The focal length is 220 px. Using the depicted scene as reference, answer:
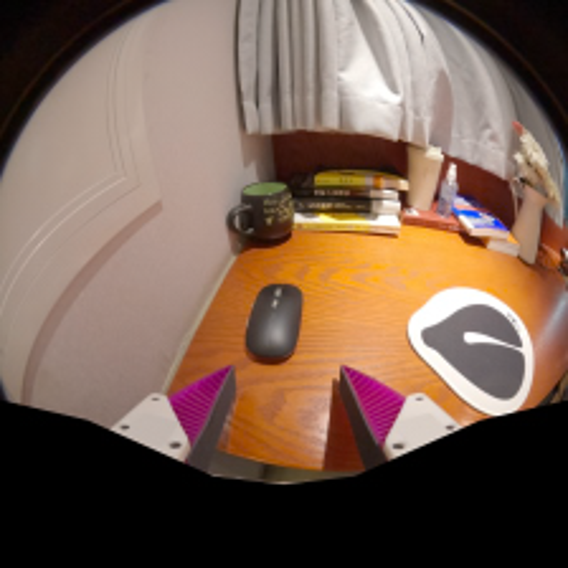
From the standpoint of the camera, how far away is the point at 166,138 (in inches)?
6.60

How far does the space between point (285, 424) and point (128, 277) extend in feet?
0.63

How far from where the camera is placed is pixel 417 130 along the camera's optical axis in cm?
28.0

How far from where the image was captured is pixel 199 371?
0.725 ft

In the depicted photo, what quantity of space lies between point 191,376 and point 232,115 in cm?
39.4

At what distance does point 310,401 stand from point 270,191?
307mm

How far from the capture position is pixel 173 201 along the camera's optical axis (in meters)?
0.21

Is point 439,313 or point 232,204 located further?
point 232,204

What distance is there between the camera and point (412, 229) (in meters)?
0.41

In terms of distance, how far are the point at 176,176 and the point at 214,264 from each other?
0.482 feet

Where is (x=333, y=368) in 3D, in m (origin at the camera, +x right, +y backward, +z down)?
(0.050, -0.213, 0.088)

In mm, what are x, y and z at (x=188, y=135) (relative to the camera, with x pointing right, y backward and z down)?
(-114, -203, -177)

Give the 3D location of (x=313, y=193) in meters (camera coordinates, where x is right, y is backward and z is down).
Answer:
(0.058, -0.424, -0.182)

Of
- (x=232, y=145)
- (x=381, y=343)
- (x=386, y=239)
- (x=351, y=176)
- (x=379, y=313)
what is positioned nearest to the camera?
(x=381, y=343)

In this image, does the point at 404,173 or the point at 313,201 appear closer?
the point at 313,201

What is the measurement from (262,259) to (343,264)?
0.13 meters

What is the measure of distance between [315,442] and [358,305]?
0.18 meters

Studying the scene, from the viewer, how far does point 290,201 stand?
36.2 cm

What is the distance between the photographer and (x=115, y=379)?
0.442 feet

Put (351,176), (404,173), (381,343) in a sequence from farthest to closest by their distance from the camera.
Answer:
(404,173) > (351,176) > (381,343)

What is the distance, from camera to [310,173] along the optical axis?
0.52 m

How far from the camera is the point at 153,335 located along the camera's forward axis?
0.634ft

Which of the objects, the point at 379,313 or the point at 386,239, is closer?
the point at 379,313
